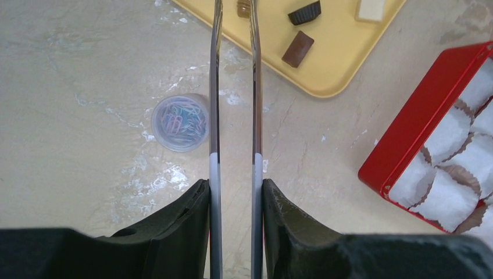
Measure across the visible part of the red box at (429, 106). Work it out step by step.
Physical span ≈ 18.9 cm
Edge pixels: (380, 194), (463, 46)
Span in the image = sqrt((463 - 380)^2 + (194 - 46)^2) = 170 px
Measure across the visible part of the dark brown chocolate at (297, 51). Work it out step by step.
Physical span ≈ 3.6 cm
Edge pixels: (289, 64), (307, 35)
Span in the image = sqrt((307 - 289)^2 + (64 - 35)^2) = 34 px
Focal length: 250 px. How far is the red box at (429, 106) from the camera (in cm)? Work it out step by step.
Distance from the camera = focal length * physical span / span in the image = 250 * 18.9 / 170 = 27.8 cm
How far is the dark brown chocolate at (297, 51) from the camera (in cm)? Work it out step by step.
Distance from the camera = focal length * physical span / span in the image = 250 * 3.6 / 34 = 26.5 cm
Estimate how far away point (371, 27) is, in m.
0.29
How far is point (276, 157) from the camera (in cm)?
32.3
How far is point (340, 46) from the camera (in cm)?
29.4
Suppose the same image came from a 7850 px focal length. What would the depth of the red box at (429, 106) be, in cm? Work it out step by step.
Distance from the camera = focal length * physical span / span in the image = 7850 * 18.9 / 170 = 872.7 cm
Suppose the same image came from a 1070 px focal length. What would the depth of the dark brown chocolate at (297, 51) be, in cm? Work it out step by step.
Distance from the camera = focal length * physical span / span in the image = 1070 * 3.6 / 34 = 113.3 cm
